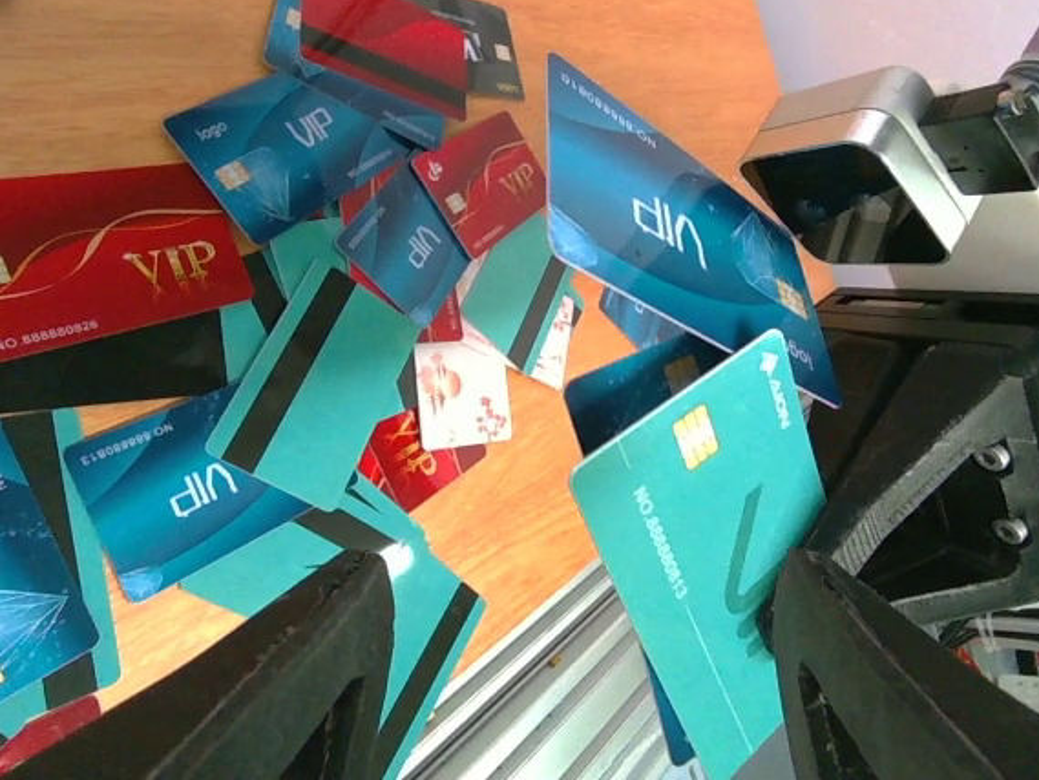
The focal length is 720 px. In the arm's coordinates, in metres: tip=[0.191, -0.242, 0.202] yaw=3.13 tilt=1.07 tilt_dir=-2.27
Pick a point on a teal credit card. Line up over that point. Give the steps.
Teal credit card: pixel (696, 501)
Going straight down, the gripper lands at: (109, 560)
Error right in the image ≈ 0.045 m
Error up in the image ≈ 0.015 m
Image right, in the arm's axes = (cos(yaw), sin(yaw)) = (cos(3.13), sin(3.13)) = (-1.000, 0.012)
Image up, in the arm's axes = (-sin(yaw), cos(yaw)) = (-0.012, -1.000)
Move = error right × image right + error up × image up = 0.045 × (-1.000, 0.012) + 0.015 × (-0.012, -1.000) = (-0.045, -0.014) m
Goal = tip + move = (0.191, -0.242) + (-0.045, -0.014) = (0.146, -0.256) m
Length of the move = √((-0.045)² + (-0.014)²) = 0.047 m
Lined up before moving (within 0.02 m)? 0.047 ≥ 0.02, so no
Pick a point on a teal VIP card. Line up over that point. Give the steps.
Teal VIP card: pixel (298, 422)
Going straight down, the gripper lands at: (109, 560)
Error right in the image ≈ 0.052 m
Error up in the image ≈ 0.050 m
Image right, in the arm's axes = (cos(yaw), sin(yaw)) = (cos(3.13), sin(3.13)) = (-1.000, 0.012)
Image up, in the arm's axes = (-sin(yaw), cos(yaw)) = (-0.012, -1.000)
Move = error right × image right + error up × image up = 0.052 × (-1.000, 0.012) + 0.050 × (-0.012, -1.000) = (-0.053, -0.049) m
Goal = tip + move = (0.191, -0.242) + (-0.053, -0.049) = (0.138, -0.291) m
Length of the move = √((-0.053)² + (-0.049)²) = 0.072 m
Lined up before moving (within 0.02 m)? 0.072 ≥ 0.02, so no
